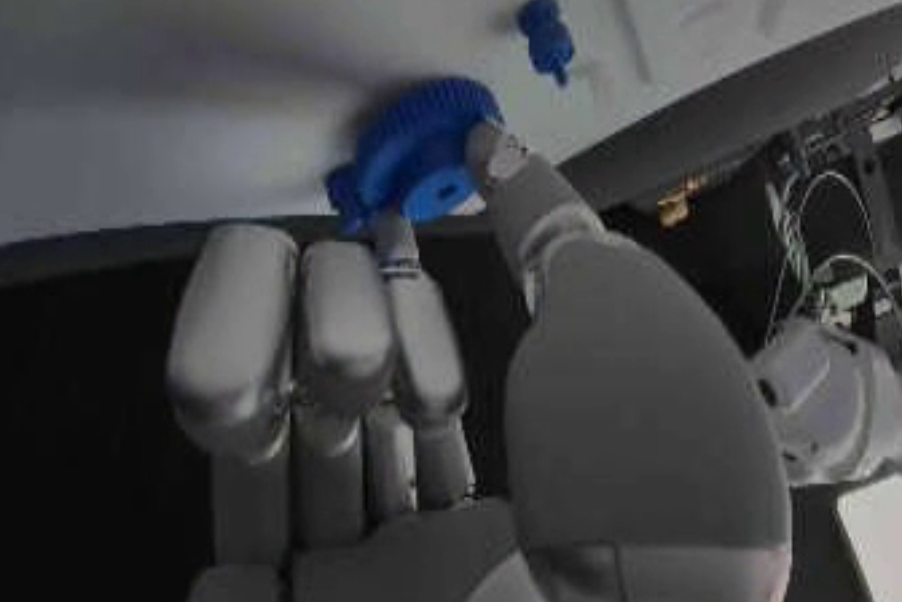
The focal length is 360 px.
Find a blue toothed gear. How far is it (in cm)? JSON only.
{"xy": [412, 159], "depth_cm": 12.3}
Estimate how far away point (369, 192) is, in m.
0.129
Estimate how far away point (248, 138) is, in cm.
10.1
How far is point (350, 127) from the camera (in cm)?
12.2
